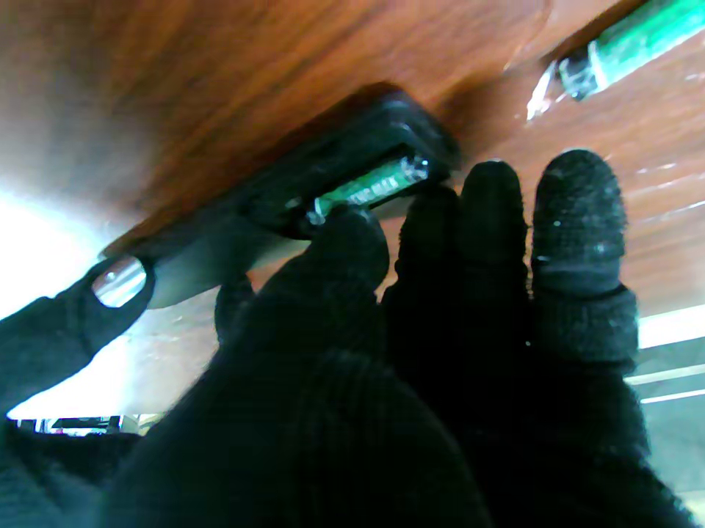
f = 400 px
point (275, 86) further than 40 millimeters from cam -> yes
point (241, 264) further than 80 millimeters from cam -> yes
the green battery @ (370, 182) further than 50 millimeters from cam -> yes
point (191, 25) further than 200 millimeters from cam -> no
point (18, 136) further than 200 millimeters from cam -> no
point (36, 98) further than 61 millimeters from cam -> yes
